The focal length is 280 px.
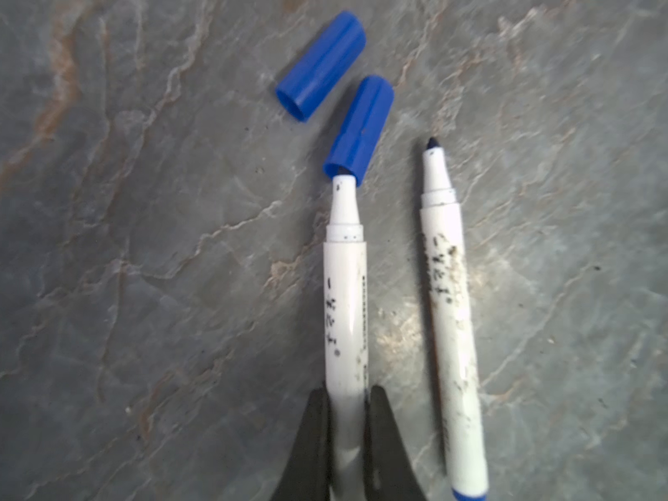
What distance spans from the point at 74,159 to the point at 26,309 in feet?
0.17

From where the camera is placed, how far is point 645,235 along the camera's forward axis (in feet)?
0.38

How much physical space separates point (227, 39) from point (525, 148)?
0.12 m

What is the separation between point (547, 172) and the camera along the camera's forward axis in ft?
0.36

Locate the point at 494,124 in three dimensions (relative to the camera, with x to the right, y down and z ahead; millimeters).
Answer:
(63, -46, 108)

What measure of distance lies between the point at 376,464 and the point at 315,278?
57 mm

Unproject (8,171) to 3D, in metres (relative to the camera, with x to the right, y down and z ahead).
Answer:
(-0.108, -0.025, 0.097)

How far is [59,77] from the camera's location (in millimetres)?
97

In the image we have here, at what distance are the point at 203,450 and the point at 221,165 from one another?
0.10 m

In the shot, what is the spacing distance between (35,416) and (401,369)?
129 millimetres

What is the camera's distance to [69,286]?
0.325 feet

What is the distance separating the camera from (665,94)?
0.376 feet

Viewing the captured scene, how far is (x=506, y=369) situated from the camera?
0.370ft

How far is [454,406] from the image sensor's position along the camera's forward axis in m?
0.10

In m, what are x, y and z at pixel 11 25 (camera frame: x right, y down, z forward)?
(-0.106, -0.069, 0.095)

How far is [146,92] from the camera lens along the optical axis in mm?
99

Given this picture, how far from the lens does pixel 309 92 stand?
91 millimetres
